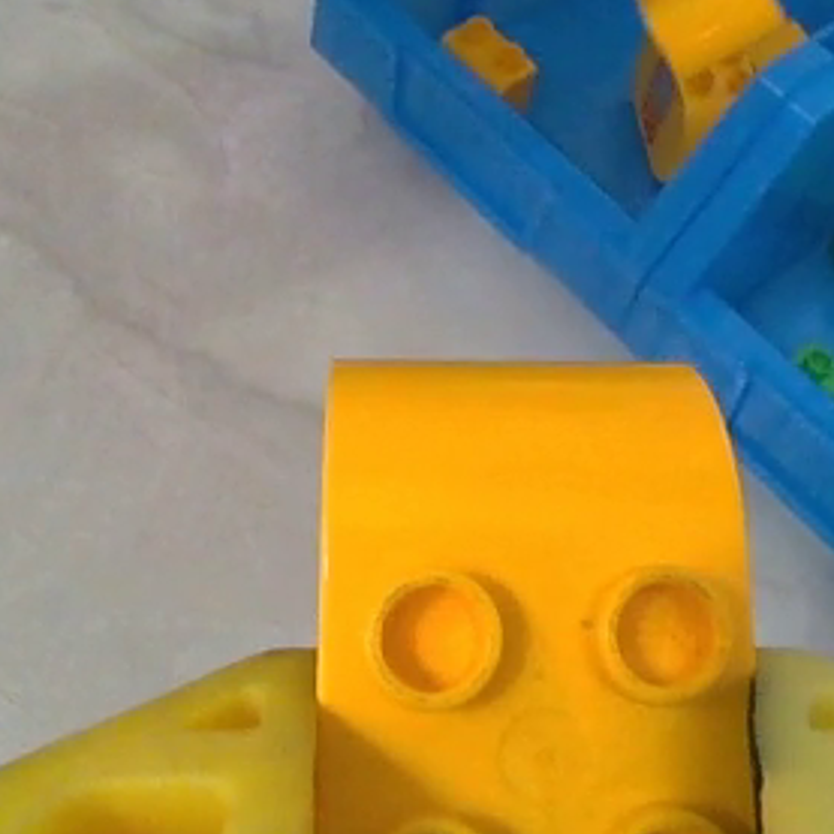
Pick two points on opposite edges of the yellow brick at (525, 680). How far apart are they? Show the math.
True span ≈ 3.0 cm
Endpoints: (317, 680), (748, 680)
Span in pixels = 748 − 317 = 431 px
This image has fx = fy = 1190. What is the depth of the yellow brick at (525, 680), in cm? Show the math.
Depth = focal length × true span ÷ span in pixels = 1190 × 3.0 ÷ 431 = 8.3 cm
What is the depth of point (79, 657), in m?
0.306
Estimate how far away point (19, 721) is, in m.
0.294
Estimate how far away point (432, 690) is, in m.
0.080
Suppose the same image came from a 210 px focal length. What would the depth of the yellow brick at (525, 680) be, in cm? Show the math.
Depth = focal length × true span ÷ span in pixels = 210 × 3.0 ÷ 431 = 1.5 cm
